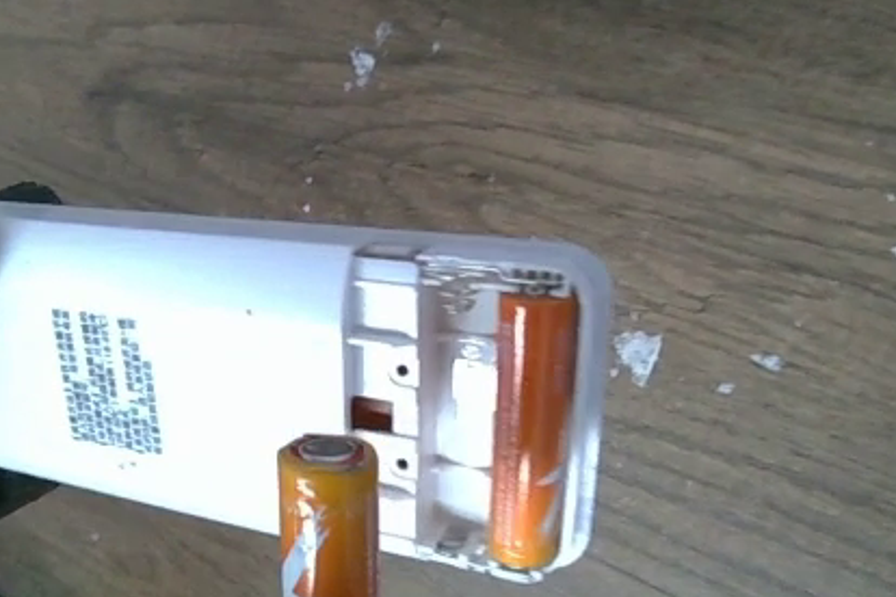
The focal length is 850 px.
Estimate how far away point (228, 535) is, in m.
0.40
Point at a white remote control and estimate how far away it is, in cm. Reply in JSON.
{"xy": [213, 383], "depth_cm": 13.9}
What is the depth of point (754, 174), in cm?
28.7
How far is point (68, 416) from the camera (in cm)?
15.5
